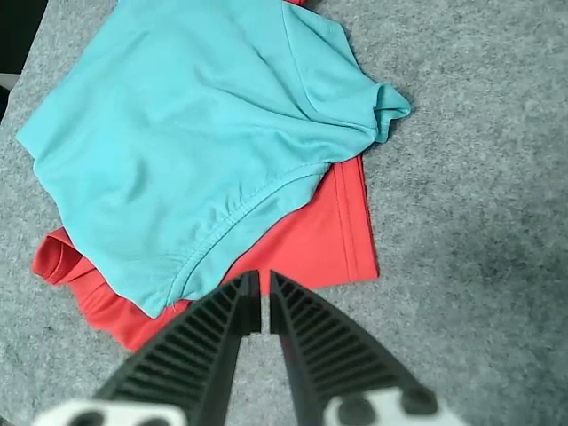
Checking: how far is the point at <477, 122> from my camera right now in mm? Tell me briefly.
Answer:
The point at <477, 122> has a depth from the camera of 249 mm.
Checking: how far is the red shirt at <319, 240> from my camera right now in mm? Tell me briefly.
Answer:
The red shirt at <319, 240> has a depth from the camera of 262 mm.
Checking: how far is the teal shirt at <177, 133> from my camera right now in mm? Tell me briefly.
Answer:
The teal shirt at <177, 133> has a depth from the camera of 297 mm.
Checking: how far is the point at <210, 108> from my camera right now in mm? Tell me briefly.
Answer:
The point at <210, 108> has a depth from the camera of 288 mm.
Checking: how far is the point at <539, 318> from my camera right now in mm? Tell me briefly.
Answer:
The point at <539, 318> has a depth from the camera of 214 mm.
